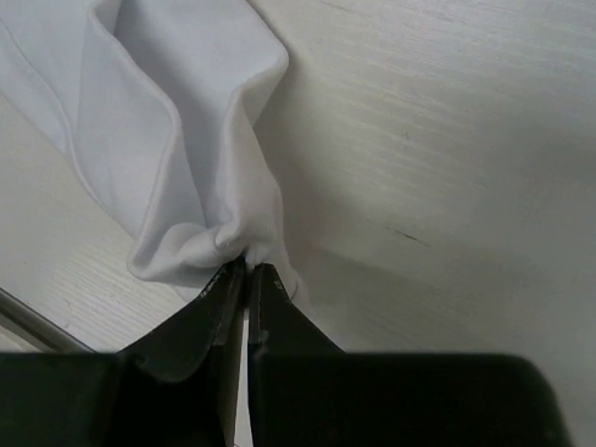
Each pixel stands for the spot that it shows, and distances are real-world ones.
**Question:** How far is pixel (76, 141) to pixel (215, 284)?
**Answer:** ~13.2 cm

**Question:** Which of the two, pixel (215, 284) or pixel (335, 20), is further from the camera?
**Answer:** pixel (335, 20)

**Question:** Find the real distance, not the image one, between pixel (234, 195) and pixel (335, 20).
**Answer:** ~6.1 cm

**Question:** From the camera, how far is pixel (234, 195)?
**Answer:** ~14.6 cm

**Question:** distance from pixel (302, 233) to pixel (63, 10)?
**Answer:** ~13.1 cm

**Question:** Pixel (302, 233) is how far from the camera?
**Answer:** ~18.1 cm

